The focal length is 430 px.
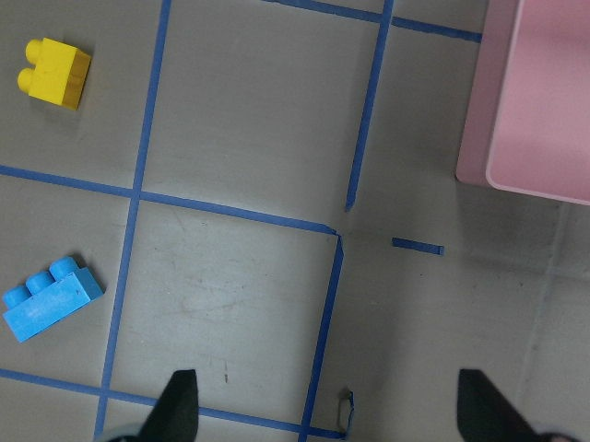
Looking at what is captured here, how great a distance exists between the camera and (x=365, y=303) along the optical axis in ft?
1.611

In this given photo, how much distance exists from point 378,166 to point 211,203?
0.193m

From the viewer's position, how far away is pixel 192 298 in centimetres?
49.3

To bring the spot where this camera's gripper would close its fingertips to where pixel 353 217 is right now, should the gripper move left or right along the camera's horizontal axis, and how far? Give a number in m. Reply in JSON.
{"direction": "right", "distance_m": 0.051}

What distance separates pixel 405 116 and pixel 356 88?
6.2 cm

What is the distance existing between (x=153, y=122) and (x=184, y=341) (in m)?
0.253

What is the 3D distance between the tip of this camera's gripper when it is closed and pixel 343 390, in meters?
0.368

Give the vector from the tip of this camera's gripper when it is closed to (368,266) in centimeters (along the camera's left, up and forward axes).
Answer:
(-6.8, 0.7, 32.8)

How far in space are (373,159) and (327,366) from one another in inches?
9.62

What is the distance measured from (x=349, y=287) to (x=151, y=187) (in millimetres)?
253

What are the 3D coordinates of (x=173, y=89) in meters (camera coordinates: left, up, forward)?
(0.137, 0.148, 0.476)

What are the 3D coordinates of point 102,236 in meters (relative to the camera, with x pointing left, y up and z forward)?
(0.222, -0.015, 0.489)

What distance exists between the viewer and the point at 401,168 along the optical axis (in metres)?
0.479

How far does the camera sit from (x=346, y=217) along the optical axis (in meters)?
0.484

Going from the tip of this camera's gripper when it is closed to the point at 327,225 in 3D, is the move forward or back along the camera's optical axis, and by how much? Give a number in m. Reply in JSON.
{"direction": "forward", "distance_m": 0.325}

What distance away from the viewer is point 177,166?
482 mm

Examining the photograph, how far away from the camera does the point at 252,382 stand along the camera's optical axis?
1.637 ft

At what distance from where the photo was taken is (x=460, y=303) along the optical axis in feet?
1.606

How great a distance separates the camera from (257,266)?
0.489m

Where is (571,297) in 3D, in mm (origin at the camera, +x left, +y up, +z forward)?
(-313, -86, 488)

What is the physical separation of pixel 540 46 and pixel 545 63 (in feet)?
0.061

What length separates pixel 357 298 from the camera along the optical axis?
49.1 centimetres
